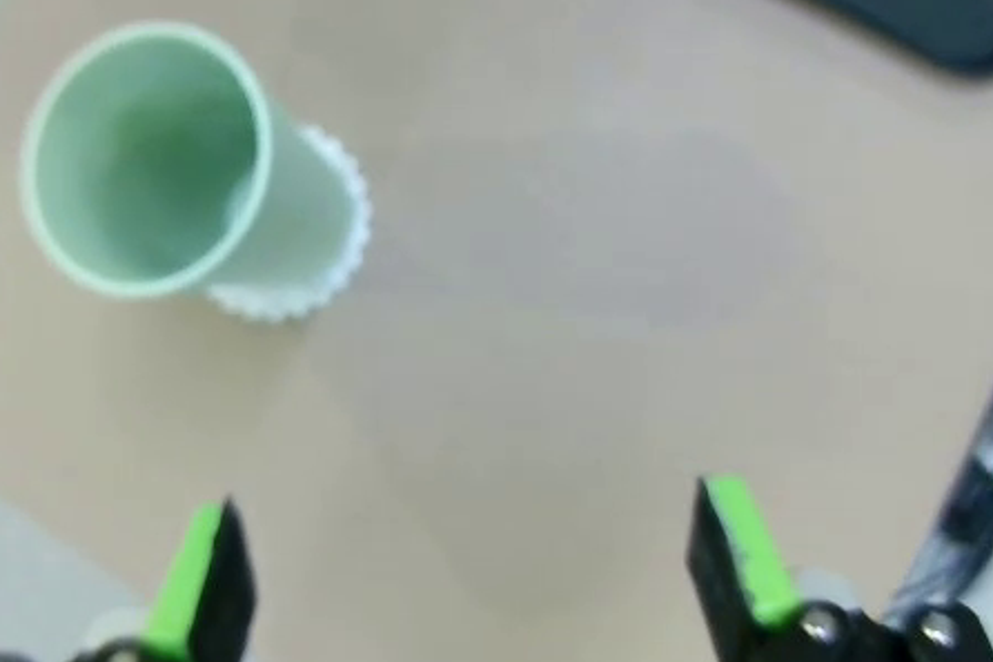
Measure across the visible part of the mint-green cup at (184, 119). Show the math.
Real span ~ 8.4 cm
Opposite edges: (180, 25), (194, 290)
Span in pixels = sqrt((194 - 180)**2 + (290 - 25)**2) = 265 px
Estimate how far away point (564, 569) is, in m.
0.36
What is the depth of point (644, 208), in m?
0.37
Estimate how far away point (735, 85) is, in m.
0.37
